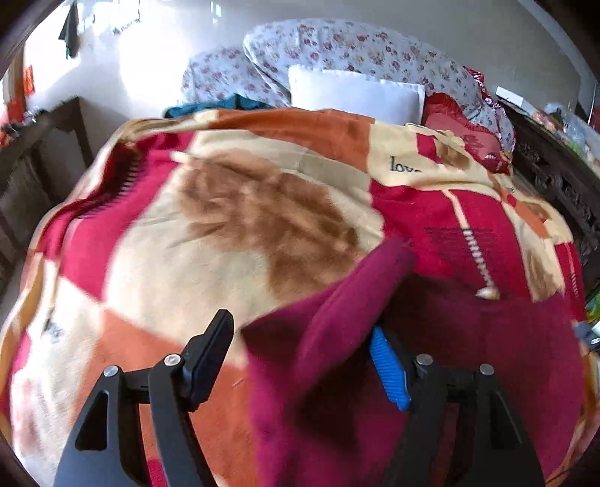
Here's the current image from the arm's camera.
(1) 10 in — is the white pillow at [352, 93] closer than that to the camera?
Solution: no
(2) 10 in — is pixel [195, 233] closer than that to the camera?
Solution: yes
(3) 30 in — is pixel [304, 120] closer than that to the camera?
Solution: yes
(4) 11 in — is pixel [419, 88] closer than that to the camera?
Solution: no
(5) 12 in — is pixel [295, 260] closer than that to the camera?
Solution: yes
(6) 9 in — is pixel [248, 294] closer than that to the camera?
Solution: yes
